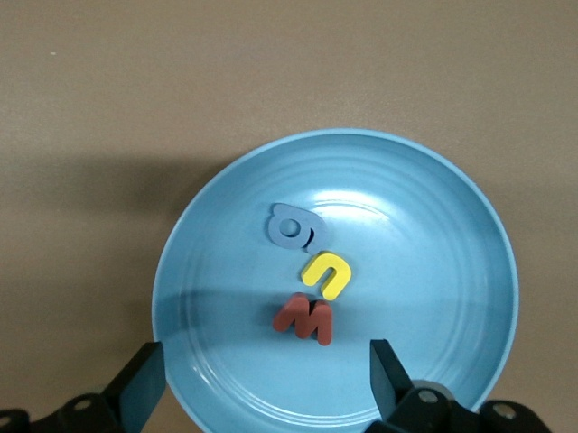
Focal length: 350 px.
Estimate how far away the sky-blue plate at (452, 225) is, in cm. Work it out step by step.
Real span ≈ 19.2 cm
Edge pixels: (154, 280), (517, 280)
Apparent span = 517 - 154 = 363 px
Depth = focal length * real span / apparent span = 350 * 19.2 / 363 = 18.5 cm
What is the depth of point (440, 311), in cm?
20.4
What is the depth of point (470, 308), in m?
0.200
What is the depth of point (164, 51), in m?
0.187
